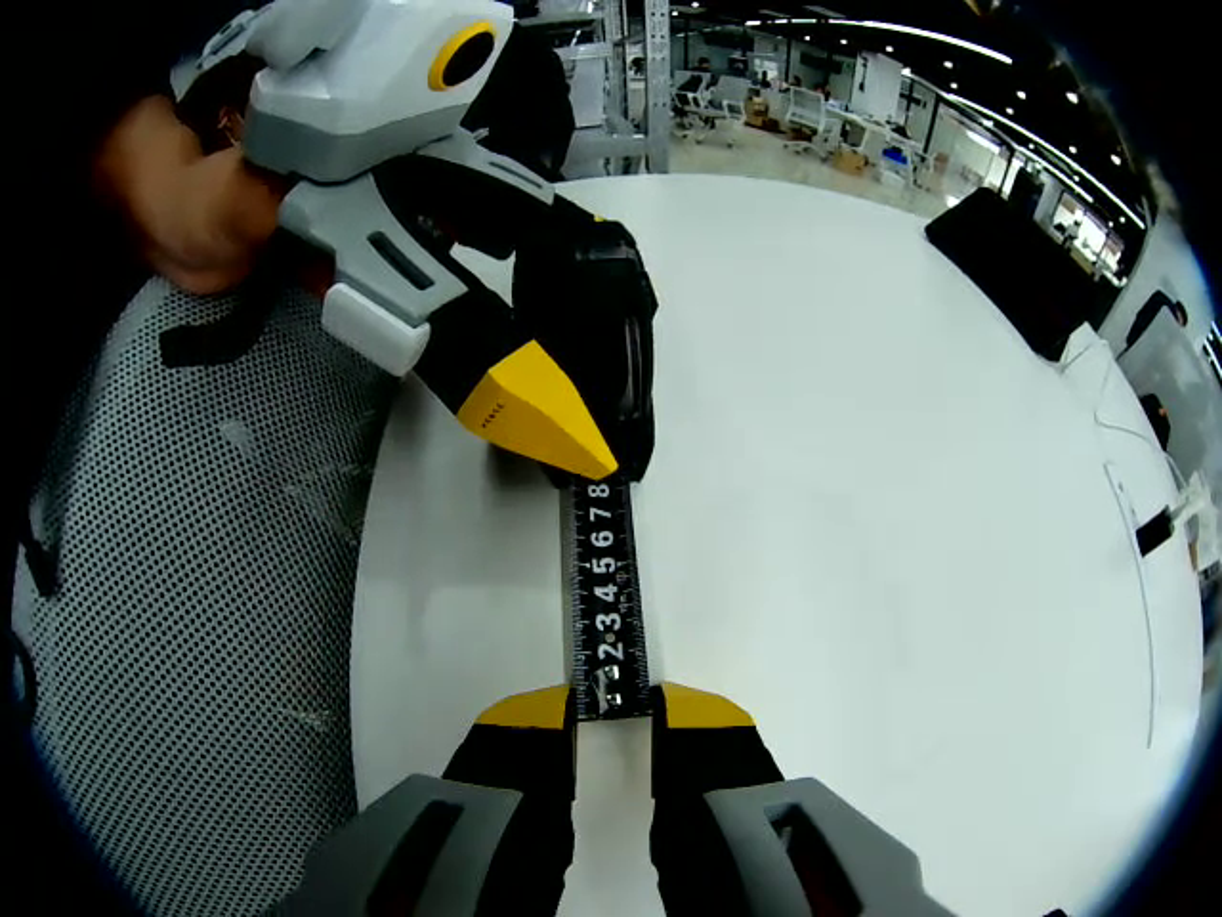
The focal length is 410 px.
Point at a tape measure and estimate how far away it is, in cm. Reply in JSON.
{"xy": [608, 677], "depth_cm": 10.7}
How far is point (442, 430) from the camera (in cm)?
18.3
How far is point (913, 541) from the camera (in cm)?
14.4
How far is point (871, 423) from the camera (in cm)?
17.7
